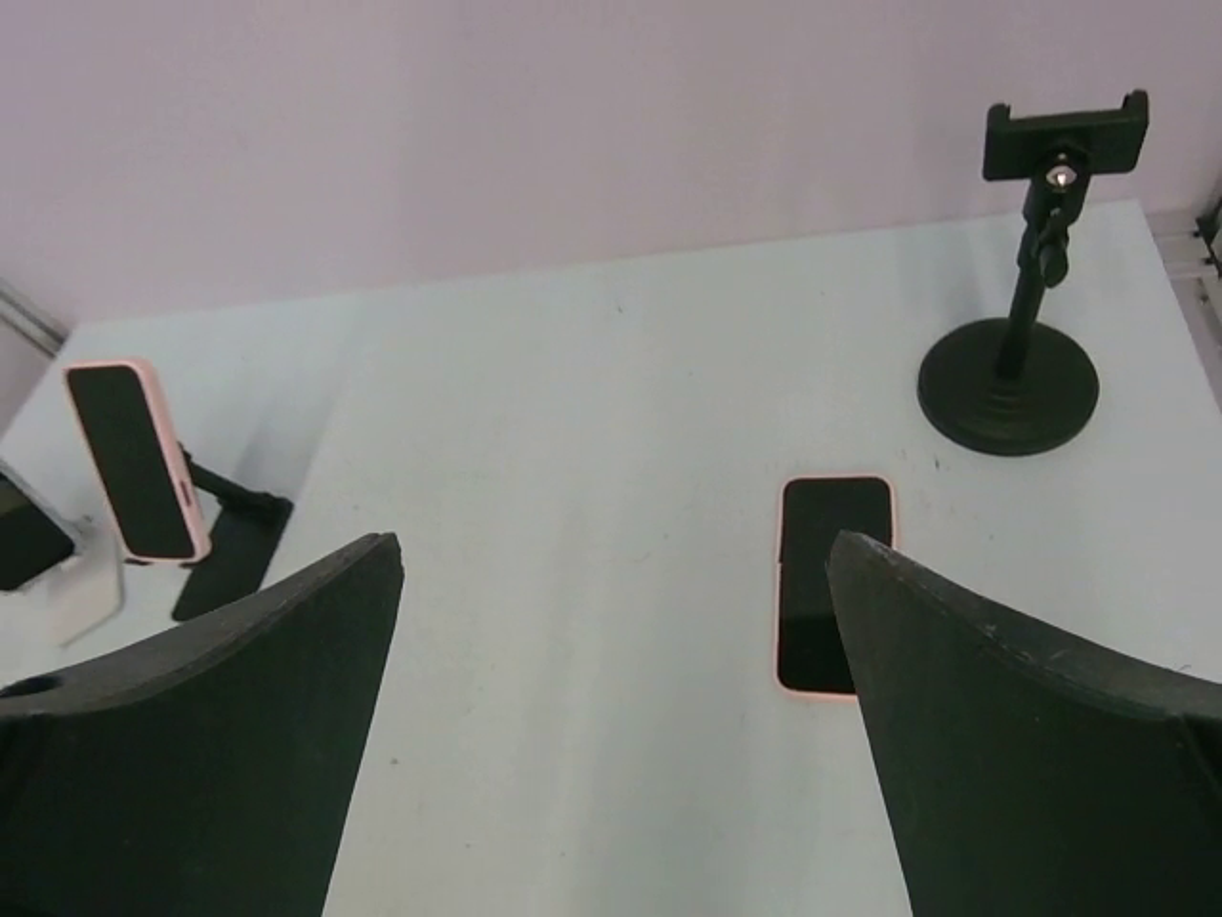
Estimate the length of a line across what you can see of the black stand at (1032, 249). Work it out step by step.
True size ≈ 20.4 cm
Edge pixels: (996, 453), (1056, 116)
Size in pixels = √((1056 − 996)² + (453 − 116)²) = 342 px
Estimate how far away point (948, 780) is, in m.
0.098
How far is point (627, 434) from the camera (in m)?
0.579
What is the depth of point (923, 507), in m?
0.485
